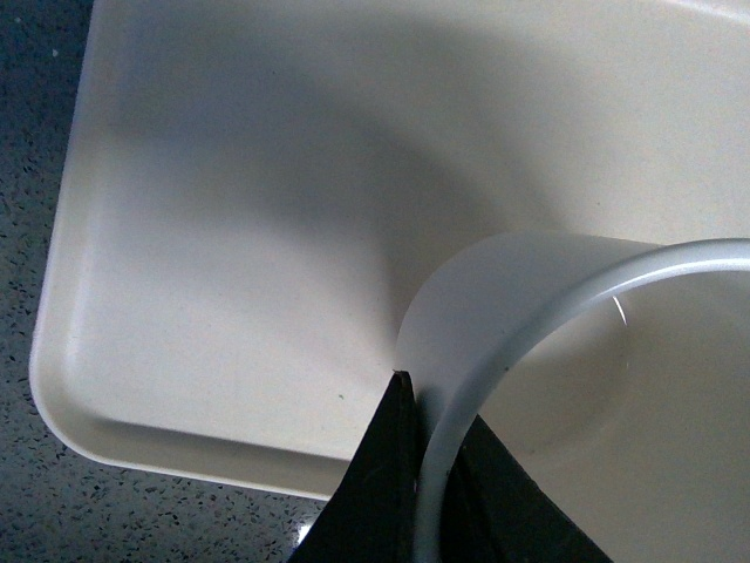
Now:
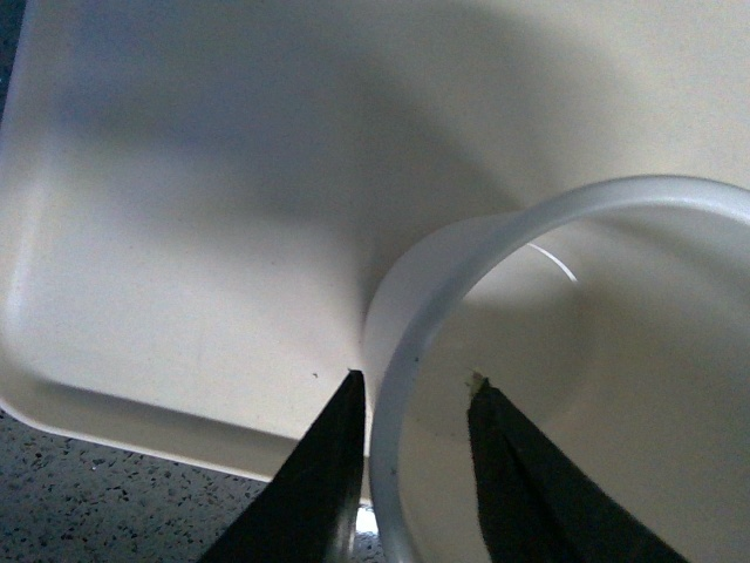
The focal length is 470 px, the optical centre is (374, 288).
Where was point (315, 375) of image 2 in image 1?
[342, 397]
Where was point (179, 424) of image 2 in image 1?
[222, 449]
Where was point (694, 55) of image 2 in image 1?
[658, 84]
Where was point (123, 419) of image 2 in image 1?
[171, 448]
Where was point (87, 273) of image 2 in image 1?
[133, 319]
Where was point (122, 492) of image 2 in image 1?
[173, 516]
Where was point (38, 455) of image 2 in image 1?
[96, 488]
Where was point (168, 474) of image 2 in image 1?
[213, 497]
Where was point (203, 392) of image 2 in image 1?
[241, 418]
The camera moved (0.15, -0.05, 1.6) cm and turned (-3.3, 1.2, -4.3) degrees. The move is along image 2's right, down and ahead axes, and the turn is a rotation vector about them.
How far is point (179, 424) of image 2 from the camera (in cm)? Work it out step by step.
Match in image 1: (222, 449)
Lens distortion: small
Corrected for the turn = (222, 449) rotated by (3.3, -1.2, 4.3) degrees = (203, 408)
Parallax in x = 203 - 179 = 24 px
Pixels from centre = 203 - 374 = -171 px
Depth = (focal length × move right - pixels from centre × move ahead) / parallax = (470 × 0.15 - (-171) × 1.6) / 24 = (70.5 - (-273.6)) / 24 = 344.1 / 24 = 14.3 cm
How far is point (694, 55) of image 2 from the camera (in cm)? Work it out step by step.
Match in image 1: (658, 84)
Lens distortion: small
Corrected for the turn = (658, 84) rotated by (3.3, -1.2, 4.3) degrees = (667, 76)
Parallax in x = 667 - 694 = -27 px
Pixels from centre = 667 - 374 = 293 px
Depth = (focal length × move right - pixels from centre × move ahead) / parallax = (470 × 0.15 - 293 × 1.6) / (-27) = (70.5 - 468.8) / (-27) = -398.3 / (-27) = 14.8 cm
